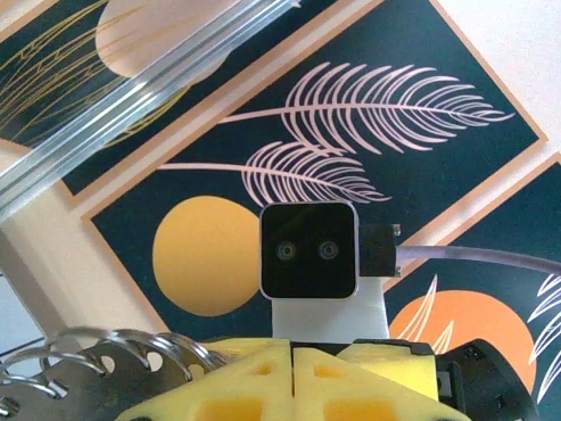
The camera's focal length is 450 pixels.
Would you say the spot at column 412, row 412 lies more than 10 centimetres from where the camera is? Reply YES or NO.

NO

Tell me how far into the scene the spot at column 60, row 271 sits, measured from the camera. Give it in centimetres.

67.5

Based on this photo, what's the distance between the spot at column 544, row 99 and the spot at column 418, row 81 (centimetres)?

18.9

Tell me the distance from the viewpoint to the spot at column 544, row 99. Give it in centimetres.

66.0

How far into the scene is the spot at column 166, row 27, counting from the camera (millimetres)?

598

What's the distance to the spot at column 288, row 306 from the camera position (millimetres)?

197

